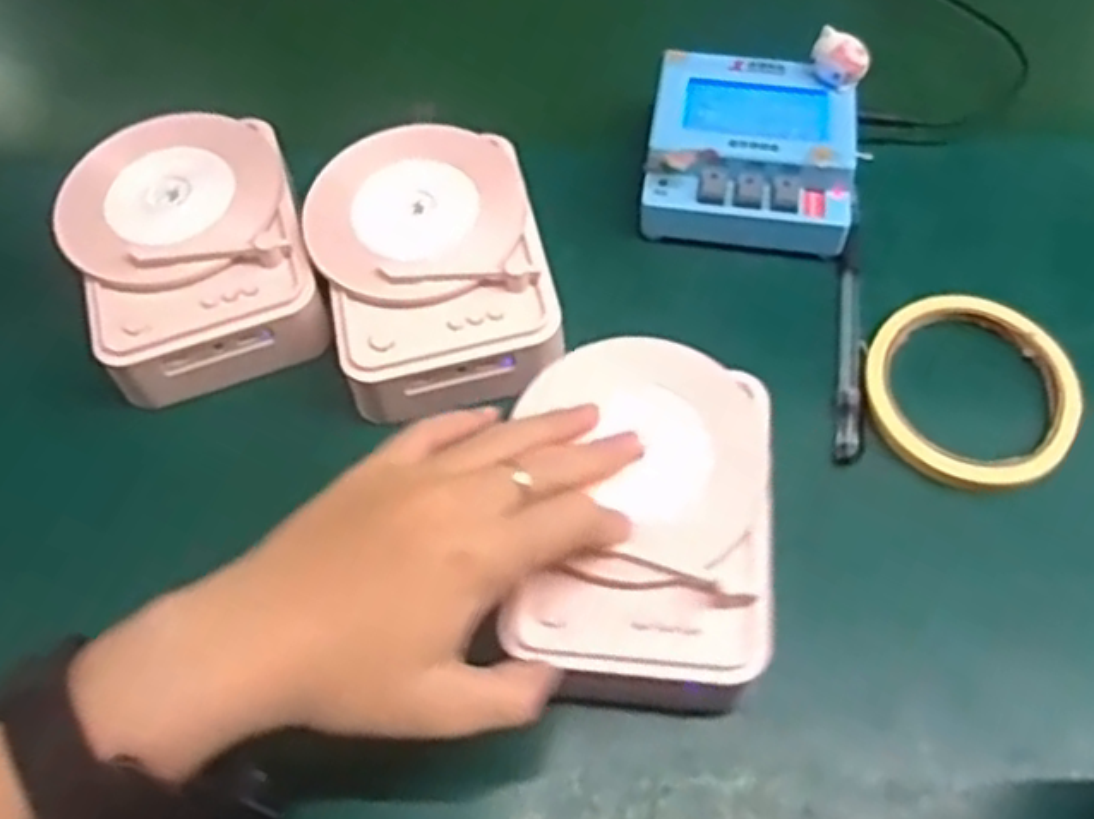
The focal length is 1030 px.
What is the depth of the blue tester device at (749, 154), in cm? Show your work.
Opposite edges: (646, 154), (859, 154)
True span: about 11.0 cm
Apparent span = 859 - 646 = 213 px
Distance = focal length * true span / apparent span = 1030 * 11.0 / 213 = 53.2 cm
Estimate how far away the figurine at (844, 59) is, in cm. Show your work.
Opposite edges: (812, 46), (868, 70)
True span: about 3.1 cm
Apparent span = sqrt((868 - 812)^2 + (70 - 46)^2) = 61 px
Distance = focal length * true span / apparent span = 1030 * 3.1 / 61 = 52.3 cm
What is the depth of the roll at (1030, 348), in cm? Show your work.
Opposite edges: (864, 392), (1083, 392)
True span: about 10.0 cm
Apparent span = 1083 - 864 = 219 px
Distance = focal length * true span / apparent span = 1030 * 10.0 / 219 = 47.0 cm
